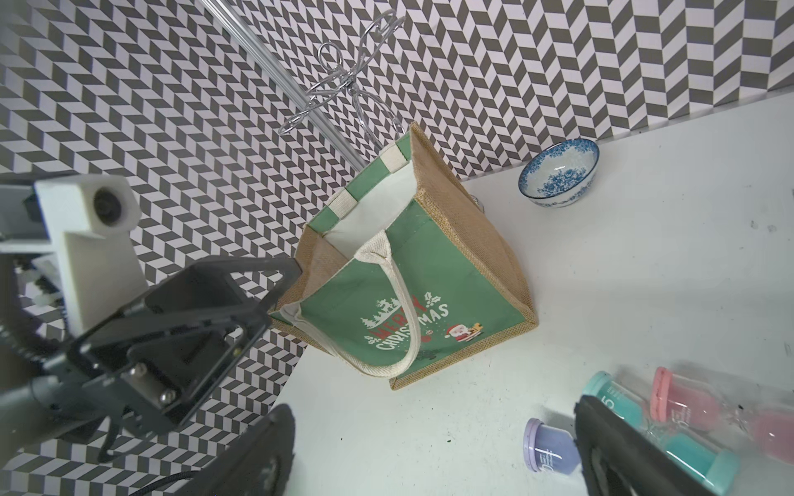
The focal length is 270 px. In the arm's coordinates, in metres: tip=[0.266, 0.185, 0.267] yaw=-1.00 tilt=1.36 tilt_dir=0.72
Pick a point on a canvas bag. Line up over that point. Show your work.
Canvas bag: pixel (398, 284)
Spot straight below the gripper: below the image
Error right in the image ≈ -0.070 m
Error up in the image ≈ 0.151 m
Image right, in the arm's axes = (cos(yaw), sin(yaw)) = (cos(-1.00), sin(-1.00)) = (0.540, -0.841)
Image up, in the arm's axes = (-sin(yaw), cos(yaw)) = (0.841, 0.540)
Move = error right · image right + error up · image up = -0.070 · (0.540, -0.841) + 0.151 · (0.841, 0.540) = (0.089, 0.140) m
Target = tip + move = (0.266, 0.185) + (0.089, 0.140) = (0.355, 0.325) m
Length of the move = √(0.089² + 0.140²) = 0.166 m
Lined up before the move (within 0.02 m)? 0.166 ≥ 0.02, so no
